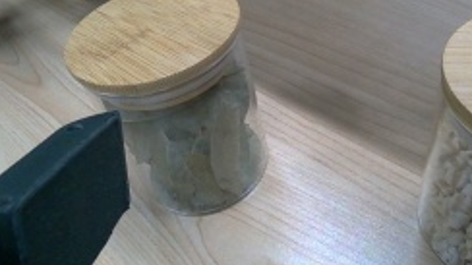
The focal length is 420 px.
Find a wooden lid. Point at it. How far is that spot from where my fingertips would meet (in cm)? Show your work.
Where the fingertips would meet: pixel (308, 130), depth ≈ 11.2 cm
Wooden lid: pixel (149, 41), depth ≈ 15.1 cm
Ahead = object depth - fingertip depth = 15.1 - 11.2 = 3.9 cm
Right of the fingertips ≈ -5.4 cm
Down from the fingertips ≈ -3.0 cm
Distance = √(ahead² + right² + down²) = √(3.9² + (-5.4)² + (-3.0)²) = 7.3 cm
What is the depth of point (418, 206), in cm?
17.9
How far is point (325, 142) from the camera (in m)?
0.217
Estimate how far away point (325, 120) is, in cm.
22.7
